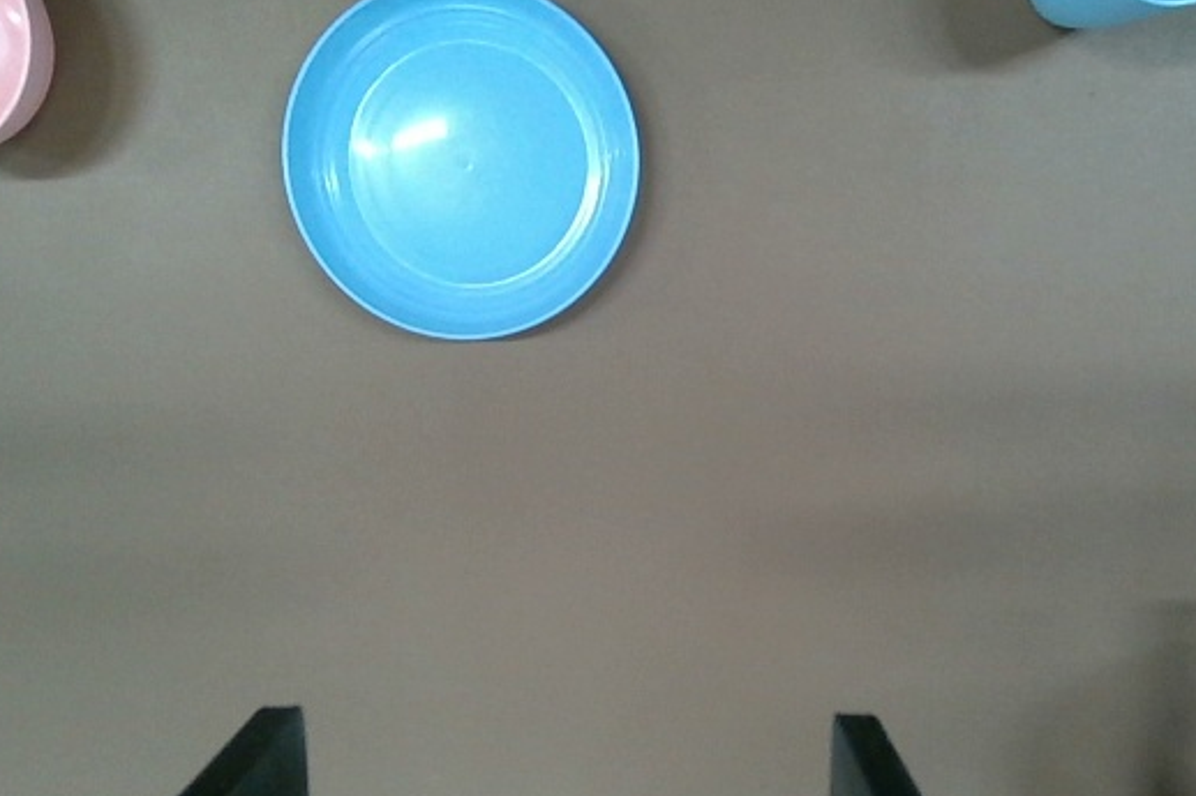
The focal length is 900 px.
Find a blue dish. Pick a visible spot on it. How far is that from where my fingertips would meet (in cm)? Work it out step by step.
Where the fingertips would meet: at (577, 734), depth: about 16.4 cm
Blue dish: at (462, 151), depth: about 51.2 cm
Ahead = object depth - fingertip depth = 51.2 - 16.4 = 34.8 cm
Right of the fingertips: about -8.9 cm
Down from the fingertips: about -20.8 cm
Straight-line distance = sqrt(ahead^2 + right^2 + down^2) = sqrt(34.8^2 + (-8.9)^2 + (-20.8)^2) = 41.5 cm
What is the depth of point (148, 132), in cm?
51.6
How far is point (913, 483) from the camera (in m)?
0.557
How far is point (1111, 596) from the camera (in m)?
0.573
